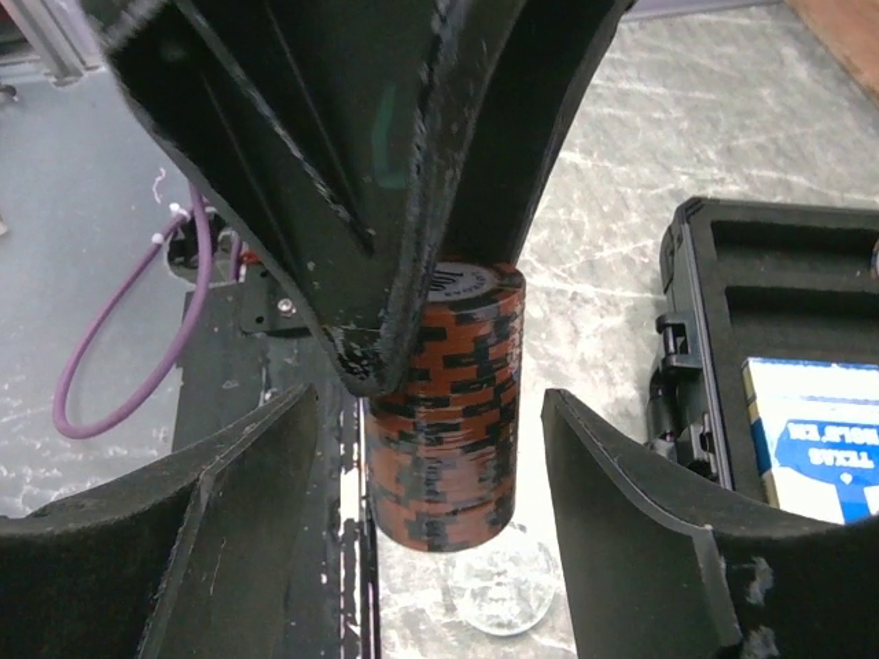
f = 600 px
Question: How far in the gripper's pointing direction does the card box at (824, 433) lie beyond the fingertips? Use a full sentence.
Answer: The along-axis distance from the fingertips to the card box at (824, 433) works out to 5.9 centimetres.

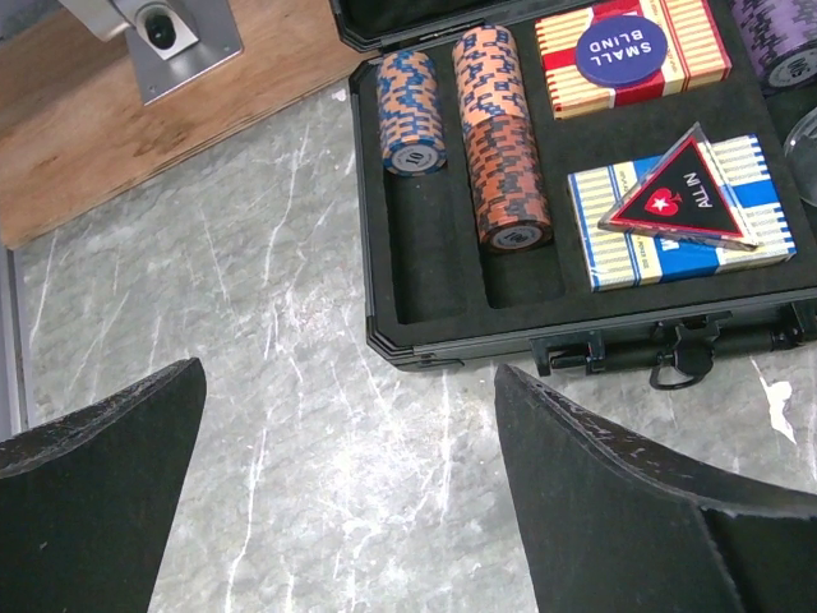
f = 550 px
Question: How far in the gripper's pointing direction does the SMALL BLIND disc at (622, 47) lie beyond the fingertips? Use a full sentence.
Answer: The along-axis distance from the fingertips to the SMALL BLIND disc at (622, 47) works out to 22.4 centimetres.

